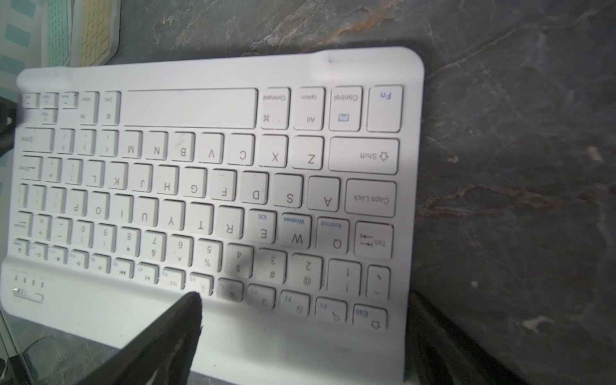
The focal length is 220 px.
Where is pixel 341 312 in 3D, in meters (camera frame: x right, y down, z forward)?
(0.017, 0.053, 0.096)

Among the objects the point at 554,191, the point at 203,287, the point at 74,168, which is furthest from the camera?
the point at 74,168

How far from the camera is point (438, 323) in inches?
2.98

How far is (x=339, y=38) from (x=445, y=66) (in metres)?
0.059

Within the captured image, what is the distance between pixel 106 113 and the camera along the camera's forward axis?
13.4cm

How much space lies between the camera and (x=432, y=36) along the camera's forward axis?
0.104 metres

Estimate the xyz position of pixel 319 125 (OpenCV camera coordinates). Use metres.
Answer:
(0.008, -0.027, 0.103)

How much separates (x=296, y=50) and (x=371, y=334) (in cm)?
15.4

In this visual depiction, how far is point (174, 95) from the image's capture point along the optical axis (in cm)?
12.2

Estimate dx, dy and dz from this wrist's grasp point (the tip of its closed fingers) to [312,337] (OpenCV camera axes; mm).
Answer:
(4, 14, 4)

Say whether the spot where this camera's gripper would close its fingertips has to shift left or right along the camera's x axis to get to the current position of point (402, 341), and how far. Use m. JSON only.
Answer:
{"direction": "right", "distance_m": 0.041}

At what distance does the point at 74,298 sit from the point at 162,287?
0.070 meters

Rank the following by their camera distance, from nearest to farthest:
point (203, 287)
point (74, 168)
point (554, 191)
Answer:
point (554, 191) → point (203, 287) → point (74, 168)

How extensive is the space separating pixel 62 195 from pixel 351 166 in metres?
0.186

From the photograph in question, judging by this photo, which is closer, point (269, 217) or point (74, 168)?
point (269, 217)

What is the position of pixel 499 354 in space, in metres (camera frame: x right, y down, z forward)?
(0.076, 0.060, 0.083)

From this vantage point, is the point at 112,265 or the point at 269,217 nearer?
the point at 269,217

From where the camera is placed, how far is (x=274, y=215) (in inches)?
4.17

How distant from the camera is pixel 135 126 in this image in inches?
5.06

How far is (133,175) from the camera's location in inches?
5.03

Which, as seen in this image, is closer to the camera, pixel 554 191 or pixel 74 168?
pixel 554 191

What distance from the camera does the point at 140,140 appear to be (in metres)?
0.127

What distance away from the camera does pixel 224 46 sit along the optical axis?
175 millimetres

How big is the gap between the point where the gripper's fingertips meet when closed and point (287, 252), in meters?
0.024

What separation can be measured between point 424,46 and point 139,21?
317mm

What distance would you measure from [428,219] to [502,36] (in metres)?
0.078

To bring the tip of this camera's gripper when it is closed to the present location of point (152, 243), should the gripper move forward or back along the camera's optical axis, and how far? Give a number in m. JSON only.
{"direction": "forward", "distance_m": 0.027}
